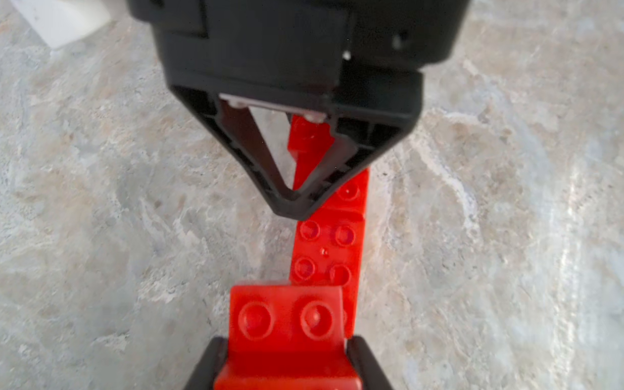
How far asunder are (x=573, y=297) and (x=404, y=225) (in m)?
0.081

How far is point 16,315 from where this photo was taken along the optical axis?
219mm

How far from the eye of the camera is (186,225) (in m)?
0.214

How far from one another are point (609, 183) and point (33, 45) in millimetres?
416

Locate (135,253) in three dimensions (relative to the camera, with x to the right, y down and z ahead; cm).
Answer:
(-11.4, 3.5, 21.5)

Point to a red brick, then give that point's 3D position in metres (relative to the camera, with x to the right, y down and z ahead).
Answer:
[287, 378], at (-0.006, 0.036, 0.077)

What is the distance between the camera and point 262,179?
130mm

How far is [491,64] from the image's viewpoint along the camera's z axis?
20.5 centimetres

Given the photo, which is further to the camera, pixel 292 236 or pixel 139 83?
pixel 139 83

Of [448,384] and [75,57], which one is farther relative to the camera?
[75,57]

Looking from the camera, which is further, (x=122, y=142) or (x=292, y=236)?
(x=122, y=142)

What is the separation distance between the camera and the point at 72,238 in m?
0.224

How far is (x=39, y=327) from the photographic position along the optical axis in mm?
215

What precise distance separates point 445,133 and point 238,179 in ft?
0.419

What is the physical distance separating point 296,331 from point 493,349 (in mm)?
131

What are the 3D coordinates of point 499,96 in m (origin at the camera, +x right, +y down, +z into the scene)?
(0.108, -0.054, 0.200)

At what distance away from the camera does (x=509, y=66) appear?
20.3cm

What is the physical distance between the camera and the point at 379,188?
200 mm
